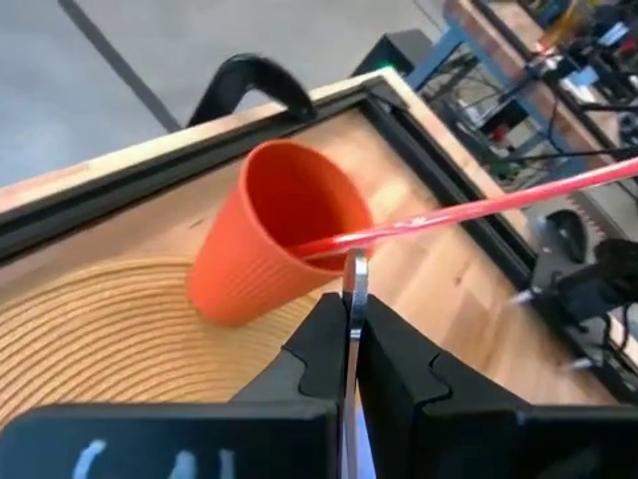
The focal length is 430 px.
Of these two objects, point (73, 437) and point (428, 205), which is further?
point (428, 205)

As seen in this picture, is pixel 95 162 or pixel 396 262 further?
pixel 396 262

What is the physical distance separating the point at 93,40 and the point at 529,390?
1629 millimetres

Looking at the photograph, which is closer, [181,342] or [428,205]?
[181,342]

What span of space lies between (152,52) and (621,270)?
5.350 ft

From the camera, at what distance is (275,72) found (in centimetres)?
38.6

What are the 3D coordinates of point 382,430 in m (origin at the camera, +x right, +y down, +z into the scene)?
(0.011, 0.034, 0.076)

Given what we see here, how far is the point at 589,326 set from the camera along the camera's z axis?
0.533 m

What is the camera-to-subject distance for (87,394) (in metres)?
0.208

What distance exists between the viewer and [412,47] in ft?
5.880

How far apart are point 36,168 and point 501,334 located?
115.6cm

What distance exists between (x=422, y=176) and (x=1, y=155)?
3.518 feet

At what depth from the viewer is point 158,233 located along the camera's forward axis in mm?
277

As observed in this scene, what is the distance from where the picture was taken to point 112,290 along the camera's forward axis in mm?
240

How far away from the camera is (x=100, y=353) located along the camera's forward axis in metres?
0.221

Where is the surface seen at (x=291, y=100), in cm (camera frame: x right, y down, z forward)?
(-2.6, -13.1, 40.6)

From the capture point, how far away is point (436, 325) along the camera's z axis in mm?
400

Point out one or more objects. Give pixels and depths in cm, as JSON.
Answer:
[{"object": "metal utensil", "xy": [354, 331], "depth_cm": 8.8}]
